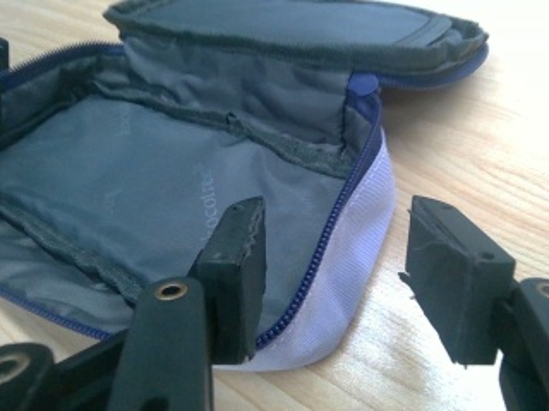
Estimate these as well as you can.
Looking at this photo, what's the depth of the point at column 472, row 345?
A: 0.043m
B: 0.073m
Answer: B
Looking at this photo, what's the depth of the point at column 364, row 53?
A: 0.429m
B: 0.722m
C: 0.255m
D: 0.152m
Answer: D
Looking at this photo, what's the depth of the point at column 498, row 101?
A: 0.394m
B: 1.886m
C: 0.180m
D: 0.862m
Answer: C
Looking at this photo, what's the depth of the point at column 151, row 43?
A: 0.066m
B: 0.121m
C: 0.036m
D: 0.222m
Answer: D
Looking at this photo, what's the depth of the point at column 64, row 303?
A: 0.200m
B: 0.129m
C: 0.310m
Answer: B
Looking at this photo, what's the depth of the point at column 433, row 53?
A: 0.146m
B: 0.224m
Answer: A
